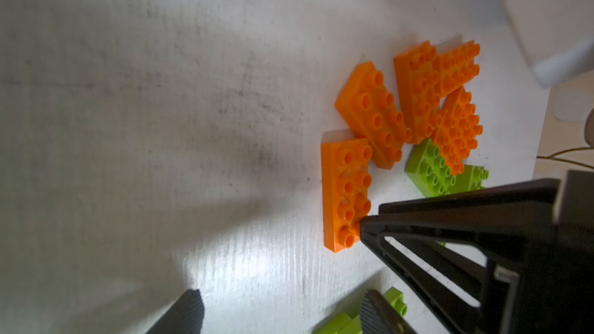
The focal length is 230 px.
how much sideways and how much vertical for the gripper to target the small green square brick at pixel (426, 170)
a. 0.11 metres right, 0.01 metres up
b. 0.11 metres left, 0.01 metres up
a. 0.11 metres right, 0.01 metres up
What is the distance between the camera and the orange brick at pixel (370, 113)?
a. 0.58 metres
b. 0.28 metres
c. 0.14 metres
c. 0.14 metres
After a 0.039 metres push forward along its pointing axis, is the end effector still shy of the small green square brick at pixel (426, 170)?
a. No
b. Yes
b. Yes
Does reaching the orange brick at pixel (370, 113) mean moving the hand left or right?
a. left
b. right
b. right
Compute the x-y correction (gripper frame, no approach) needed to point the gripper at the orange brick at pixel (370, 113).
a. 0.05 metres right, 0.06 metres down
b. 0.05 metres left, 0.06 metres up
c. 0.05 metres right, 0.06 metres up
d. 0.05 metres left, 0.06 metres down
c. 0.05 metres right, 0.06 metres up
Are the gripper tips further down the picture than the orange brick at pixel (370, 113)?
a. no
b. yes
b. yes
